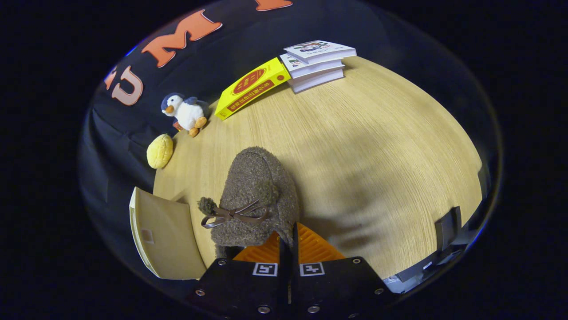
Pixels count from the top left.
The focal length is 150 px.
Prompt: Can you tell me which is farther away, pixel (193, 166) or the brown fuzzy shoe? Don't guess: give "NOT_FOUND" if it isn't shown.
Response: Pixel (193, 166), it's more distant.

Prompt: Is the gap between the camera and the wooden worktop located at (376, 156) smaller than 34cm? Yes or no? Don't guess: give "NOT_FOUND" if it isn't shown.
Response: yes

